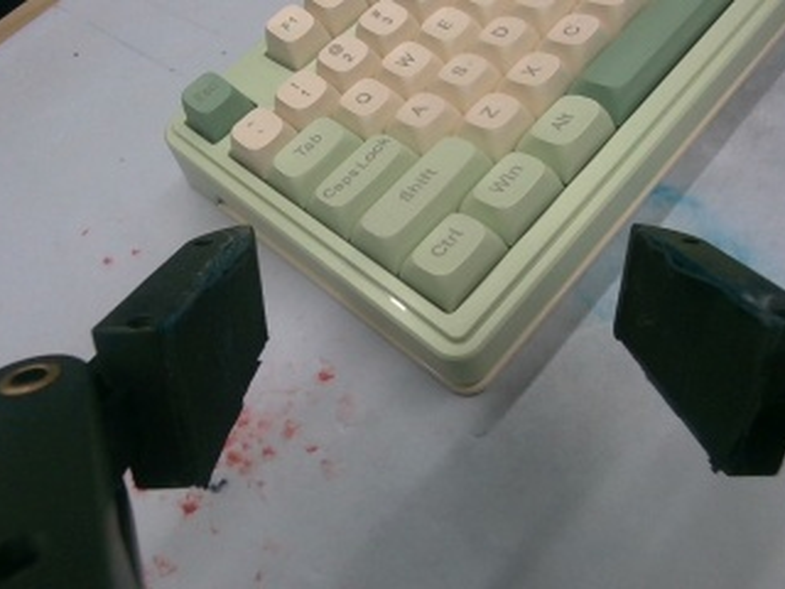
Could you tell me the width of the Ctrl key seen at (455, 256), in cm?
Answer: 2.1 centimeters
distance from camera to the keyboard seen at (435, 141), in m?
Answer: 0.152 meters
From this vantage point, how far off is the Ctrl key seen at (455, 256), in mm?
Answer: 128 millimeters
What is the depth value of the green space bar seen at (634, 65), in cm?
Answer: 14.5 centimeters
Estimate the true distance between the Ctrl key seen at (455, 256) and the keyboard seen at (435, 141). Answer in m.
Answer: 0.043 meters
